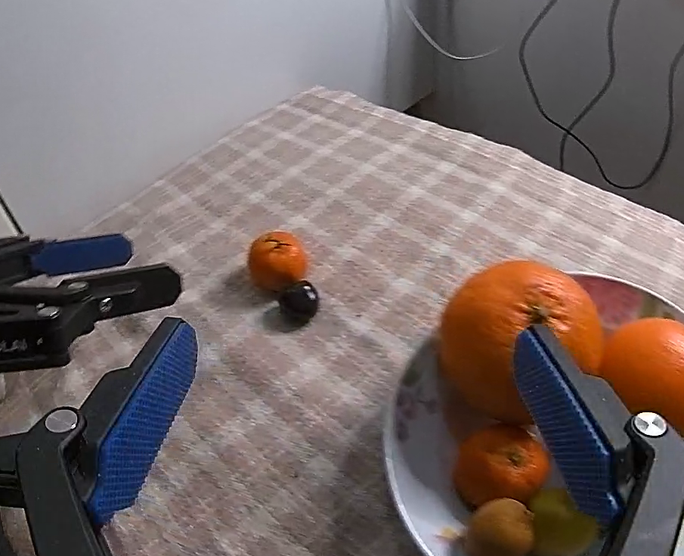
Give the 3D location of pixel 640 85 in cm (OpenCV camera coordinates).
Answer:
(36.6, -21.9, 44.7)

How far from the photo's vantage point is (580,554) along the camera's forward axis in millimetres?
149

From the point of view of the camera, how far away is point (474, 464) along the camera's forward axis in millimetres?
173

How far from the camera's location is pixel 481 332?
0.573 feet

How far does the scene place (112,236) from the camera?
239 mm

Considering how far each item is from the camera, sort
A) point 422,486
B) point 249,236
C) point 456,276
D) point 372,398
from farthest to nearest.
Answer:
point 249,236, point 456,276, point 372,398, point 422,486

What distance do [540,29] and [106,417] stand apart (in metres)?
0.61

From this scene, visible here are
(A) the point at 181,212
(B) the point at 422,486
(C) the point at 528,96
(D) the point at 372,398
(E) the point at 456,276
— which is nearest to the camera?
(B) the point at 422,486

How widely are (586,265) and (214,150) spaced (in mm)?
334

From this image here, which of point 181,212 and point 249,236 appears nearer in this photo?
point 249,236

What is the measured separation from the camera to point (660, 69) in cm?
41.4

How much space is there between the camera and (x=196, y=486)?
0.21m

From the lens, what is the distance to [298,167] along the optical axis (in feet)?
1.25

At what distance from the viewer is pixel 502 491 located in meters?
0.16

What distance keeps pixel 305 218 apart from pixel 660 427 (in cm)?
29.0

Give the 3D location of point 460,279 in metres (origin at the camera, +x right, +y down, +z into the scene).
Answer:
(0.073, 0.002, 0.282)

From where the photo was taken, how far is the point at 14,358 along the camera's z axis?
129 millimetres

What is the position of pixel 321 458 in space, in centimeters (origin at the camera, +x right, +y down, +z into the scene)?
(-1.0, 8.8, 21.5)

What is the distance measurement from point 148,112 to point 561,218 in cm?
36.3

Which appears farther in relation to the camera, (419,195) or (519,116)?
(519,116)

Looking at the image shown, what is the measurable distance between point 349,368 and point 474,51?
540 millimetres

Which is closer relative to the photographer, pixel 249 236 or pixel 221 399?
pixel 221 399

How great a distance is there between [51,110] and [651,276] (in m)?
0.47
